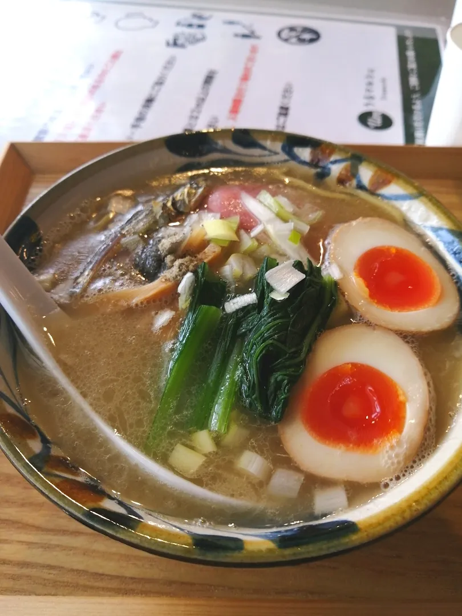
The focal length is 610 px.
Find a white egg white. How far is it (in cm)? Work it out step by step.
Position in the image: (389, 364)
Edges: (334, 478), (386, 329)
Apparent span = √((386 - 334)² + (478 - 329)²) = 158 px
Actual span ≈ 4.7 cm
Distance from the camera = focal length · actual span / apparent span = 610 · 4.7 / 158 = 18.1 cm
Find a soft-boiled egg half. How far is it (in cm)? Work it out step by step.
Position in the image: (356, 406)
Edges: (327, 477), (389, 331)
Apparent span = √((389 - 327)² + (477 - 331)²) = 159 px
Actual span ≈ 4.8 cm
Distance from the camera = focal length · actual span / apparent span = 610 · 4.8 / 159 = 18.4 cm
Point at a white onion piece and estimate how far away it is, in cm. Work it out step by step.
Position in the image: (285, 483)
Edges: (267, 490), (304, 476)
Apparent span = √((304 - 267)² + (490 - 476)²) = 40 px
Actual span ≈ 1.2 cm
Distance from the camera = focal length · actual span / apparent span = 610 · 1.2 / 40 = 18.3 cm
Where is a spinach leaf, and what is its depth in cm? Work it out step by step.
Position in the image: (282, 339)
Edges: (253, 411), (309, 261)
Apparent span = √((309 - 253)² + (411 - 261)²) = 160 px
Actual span ≈ 5.1 cm
Distance from the camera = focal length · actual span / apparent span = 610 · 5.1 / 160 = 19.4 cm
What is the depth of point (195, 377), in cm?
20.0
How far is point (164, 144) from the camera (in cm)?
25.0
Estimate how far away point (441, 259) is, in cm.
21.8
